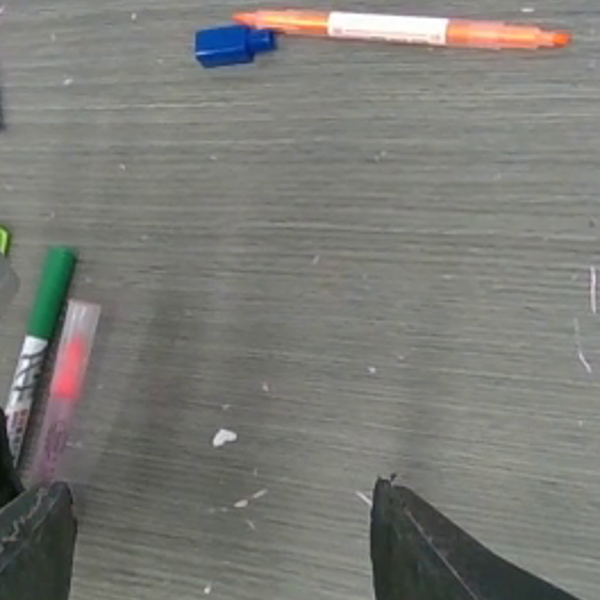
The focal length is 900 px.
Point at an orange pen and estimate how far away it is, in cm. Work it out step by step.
Pixel: (296, 21)
Endpoints: (234, 19), (568, 40)
Apparent size = sqrt((568 - 234)^2 + (40 - 19)^2) = 335 px
True size: about 13.6 cm
Distance = focal length * true size / apparent size = 900 * 13.6 / 335 = 36.5 cm
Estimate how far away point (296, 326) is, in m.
0.363
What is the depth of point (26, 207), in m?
0.418
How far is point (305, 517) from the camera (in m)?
0.355
